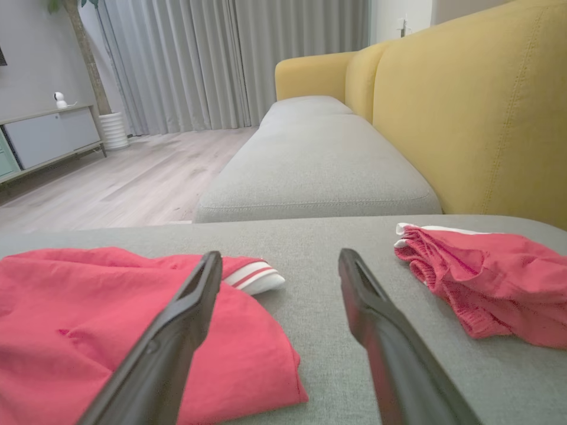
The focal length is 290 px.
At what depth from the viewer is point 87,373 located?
20.2 cm

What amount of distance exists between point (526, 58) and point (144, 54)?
3966 millimetres

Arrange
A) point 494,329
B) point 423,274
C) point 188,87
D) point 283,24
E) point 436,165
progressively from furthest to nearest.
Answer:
point 188,87, point 283,24, point 436,165, point 423,274, point 494,329

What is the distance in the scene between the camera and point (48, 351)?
0.21m

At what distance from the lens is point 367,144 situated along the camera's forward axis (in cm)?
90.0

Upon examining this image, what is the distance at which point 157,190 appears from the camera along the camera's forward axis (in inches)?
71.06

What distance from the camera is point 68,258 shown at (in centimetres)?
31.1

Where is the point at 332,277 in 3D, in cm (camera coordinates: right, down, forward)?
(5.2, 7.0, 30.9)

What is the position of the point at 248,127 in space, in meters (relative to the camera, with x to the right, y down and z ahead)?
(-0.425, -1.031, 3.638)

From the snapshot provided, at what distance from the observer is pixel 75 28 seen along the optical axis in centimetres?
275.9

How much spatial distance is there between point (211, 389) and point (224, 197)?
51.3 cm

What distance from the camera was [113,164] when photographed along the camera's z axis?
2.57 metres

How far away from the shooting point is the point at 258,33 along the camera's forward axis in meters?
3.34

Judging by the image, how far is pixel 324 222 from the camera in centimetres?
45.2

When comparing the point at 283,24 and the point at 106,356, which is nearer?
the point at 106,356

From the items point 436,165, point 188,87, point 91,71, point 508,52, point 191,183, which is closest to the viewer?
point 508,52

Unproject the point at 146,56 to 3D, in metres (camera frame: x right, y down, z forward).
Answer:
(-1.620, -1.841, 3.494)

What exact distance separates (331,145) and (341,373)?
76.8 centimetres

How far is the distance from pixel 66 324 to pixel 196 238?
7.79 inches

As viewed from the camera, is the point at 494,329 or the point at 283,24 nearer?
the point at 494,329

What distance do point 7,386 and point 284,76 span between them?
9.504 ft

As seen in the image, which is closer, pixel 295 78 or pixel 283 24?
pixel 295 78

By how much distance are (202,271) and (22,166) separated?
263.4 cm
